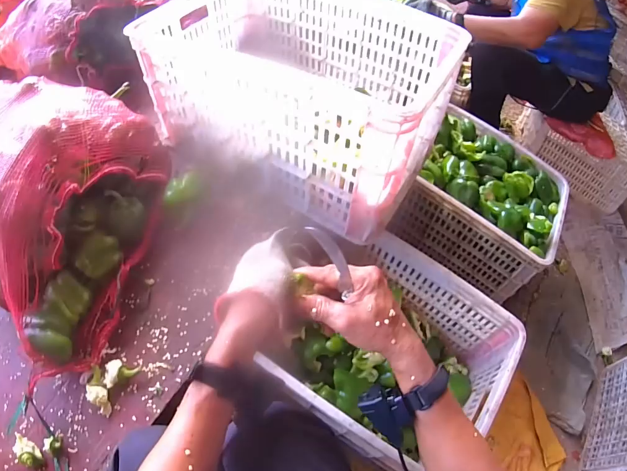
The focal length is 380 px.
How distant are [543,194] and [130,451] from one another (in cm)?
104.1

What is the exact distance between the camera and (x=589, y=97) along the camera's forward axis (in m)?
0.985

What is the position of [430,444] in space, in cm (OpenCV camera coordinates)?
(13.7, 22.0, 35.9)

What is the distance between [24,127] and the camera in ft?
1.482

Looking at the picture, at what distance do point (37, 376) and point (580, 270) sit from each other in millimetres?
1448

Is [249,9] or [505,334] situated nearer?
[505,334]

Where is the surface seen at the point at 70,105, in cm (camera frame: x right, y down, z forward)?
(-39.0, -23.2, 51.5)

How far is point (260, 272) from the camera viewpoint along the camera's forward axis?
1.249ft

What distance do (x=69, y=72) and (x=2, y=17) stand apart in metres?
0.906

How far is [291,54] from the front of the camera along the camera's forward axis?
2.669 feet

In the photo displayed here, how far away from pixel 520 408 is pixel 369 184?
29.03 inches

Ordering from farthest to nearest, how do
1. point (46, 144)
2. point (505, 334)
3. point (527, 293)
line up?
point (527, 293) → point (505, 334) → point (46, 144)

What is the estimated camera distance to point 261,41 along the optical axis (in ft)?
2.699

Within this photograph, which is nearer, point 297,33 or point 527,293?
point 297,33

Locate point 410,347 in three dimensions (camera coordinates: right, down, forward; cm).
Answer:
(10.4, 11.2, 37.5)

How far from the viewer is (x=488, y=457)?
34.3 cm

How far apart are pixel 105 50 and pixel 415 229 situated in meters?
0.918

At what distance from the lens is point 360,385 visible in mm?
670

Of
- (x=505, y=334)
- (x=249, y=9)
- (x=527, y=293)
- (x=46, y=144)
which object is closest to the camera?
(x=46, y=144)

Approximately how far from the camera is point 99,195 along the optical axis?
57.6 centimetres

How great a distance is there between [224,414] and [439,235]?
0.736 meters

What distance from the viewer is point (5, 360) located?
484mm
